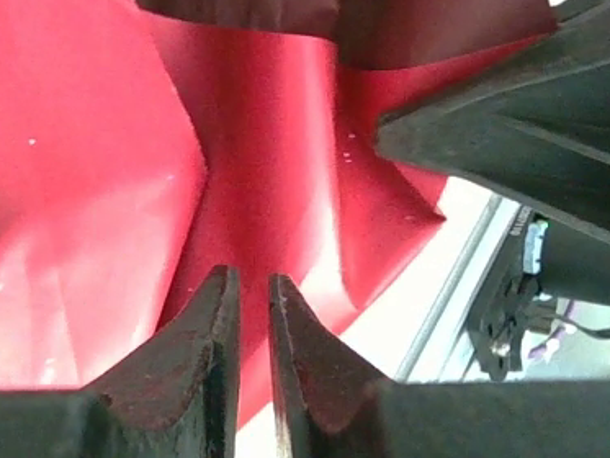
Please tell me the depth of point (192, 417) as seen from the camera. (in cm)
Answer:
6.7 cm
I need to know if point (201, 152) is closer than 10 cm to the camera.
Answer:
No
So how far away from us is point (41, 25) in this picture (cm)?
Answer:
15.3 cm
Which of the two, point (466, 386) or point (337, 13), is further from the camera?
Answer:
Point (337, 13)
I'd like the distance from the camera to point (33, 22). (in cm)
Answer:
15.1 cm
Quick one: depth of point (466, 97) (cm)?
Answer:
16.8 cm
